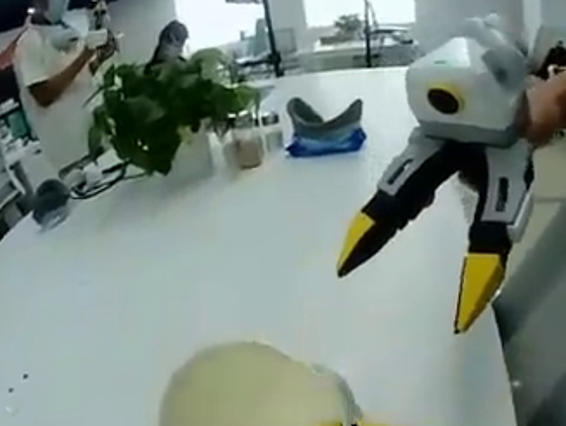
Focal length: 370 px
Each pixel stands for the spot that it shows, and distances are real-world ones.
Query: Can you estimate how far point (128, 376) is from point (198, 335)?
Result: My estimate is 0.101m.
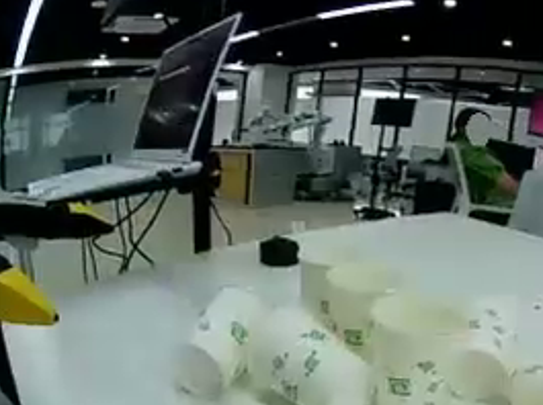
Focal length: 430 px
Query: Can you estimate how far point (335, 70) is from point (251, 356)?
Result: My estimate is 5.553m.
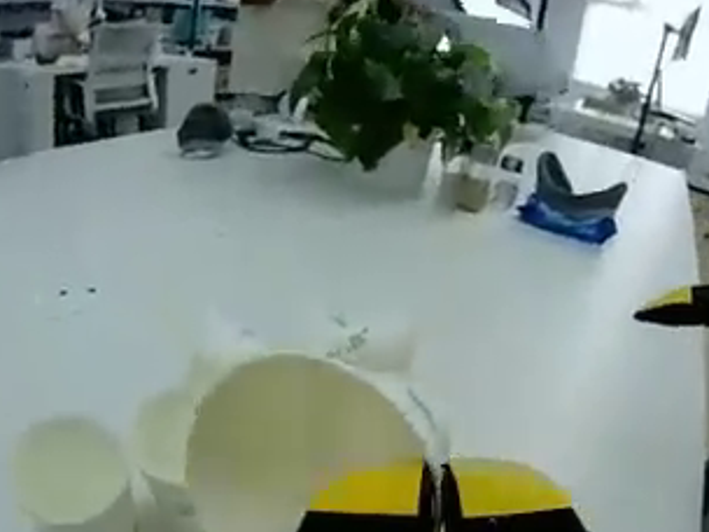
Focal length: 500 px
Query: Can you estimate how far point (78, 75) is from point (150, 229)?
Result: My estimate is 2.493m.
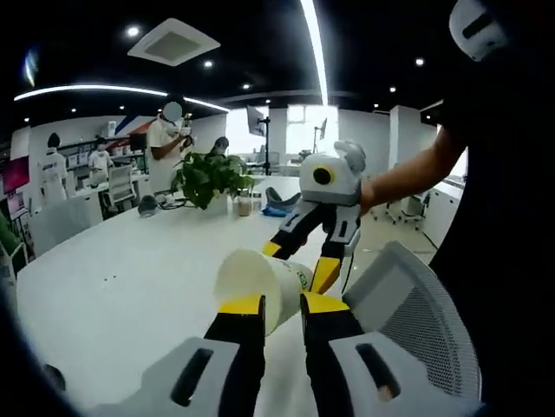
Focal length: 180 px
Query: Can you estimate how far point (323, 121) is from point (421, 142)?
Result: My estimate is 3.217m.
